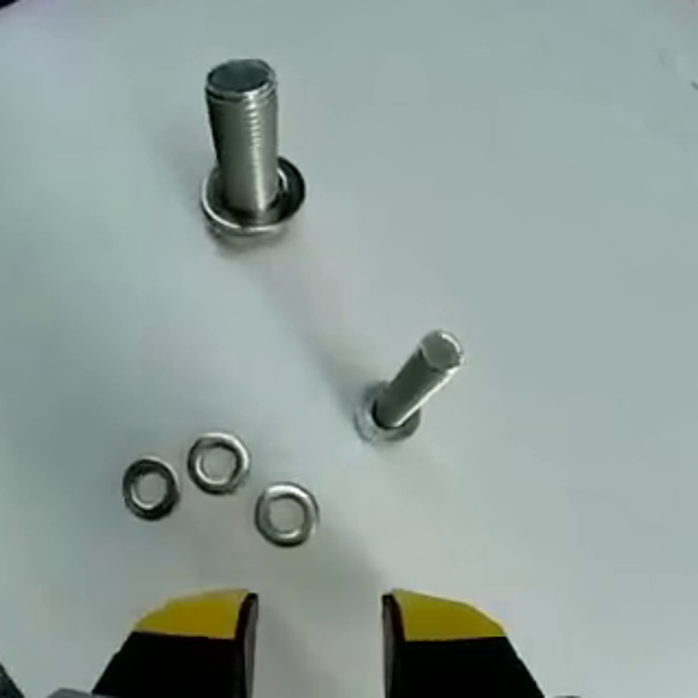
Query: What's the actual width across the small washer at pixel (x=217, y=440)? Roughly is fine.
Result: 0.02 m
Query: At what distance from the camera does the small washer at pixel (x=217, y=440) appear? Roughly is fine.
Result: 0.14 m
